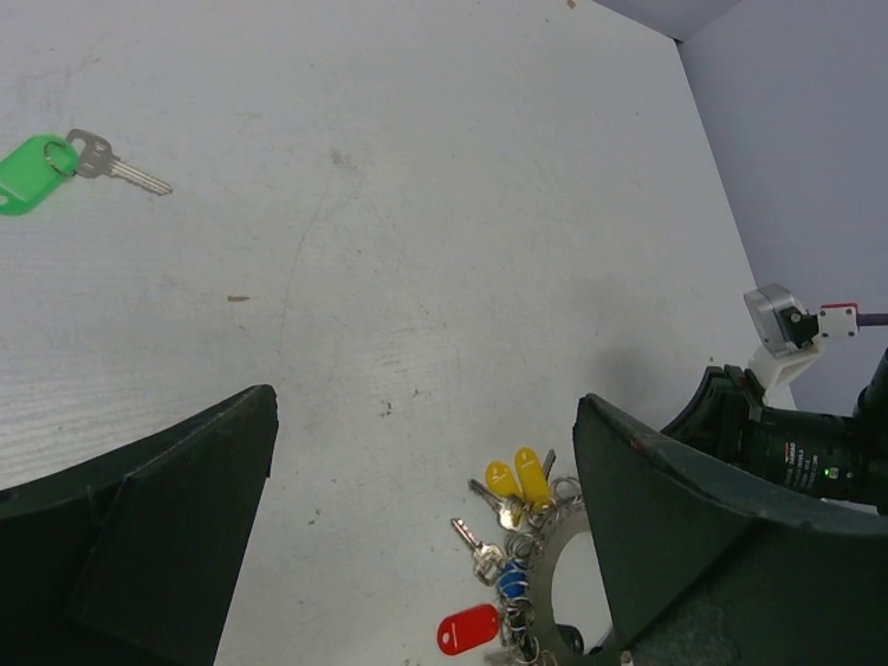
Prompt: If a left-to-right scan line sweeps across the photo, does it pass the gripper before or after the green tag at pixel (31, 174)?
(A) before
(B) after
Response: B

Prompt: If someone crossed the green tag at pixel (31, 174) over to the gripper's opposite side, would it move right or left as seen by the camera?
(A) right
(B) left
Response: A

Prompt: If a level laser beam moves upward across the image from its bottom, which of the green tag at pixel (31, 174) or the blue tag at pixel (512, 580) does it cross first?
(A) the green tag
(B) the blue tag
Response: B

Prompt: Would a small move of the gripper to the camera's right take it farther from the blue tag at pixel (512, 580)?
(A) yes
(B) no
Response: B

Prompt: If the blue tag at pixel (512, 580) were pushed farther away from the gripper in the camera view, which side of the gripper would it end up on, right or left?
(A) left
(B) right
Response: B

